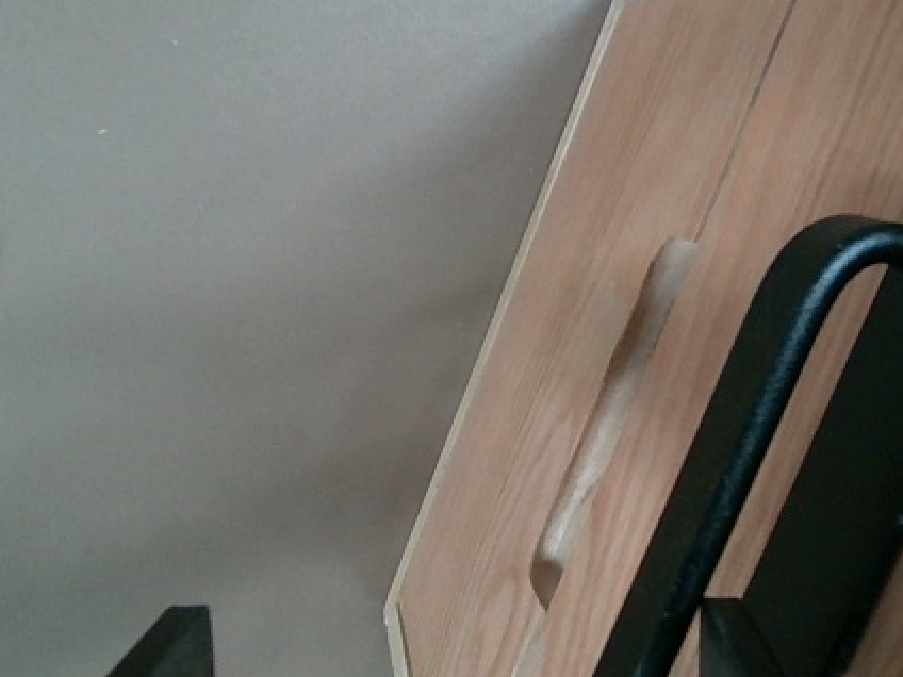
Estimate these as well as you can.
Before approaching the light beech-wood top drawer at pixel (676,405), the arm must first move six centimetres to the right and two centimetres up.
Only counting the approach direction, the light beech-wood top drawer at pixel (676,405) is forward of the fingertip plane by six centimetres.
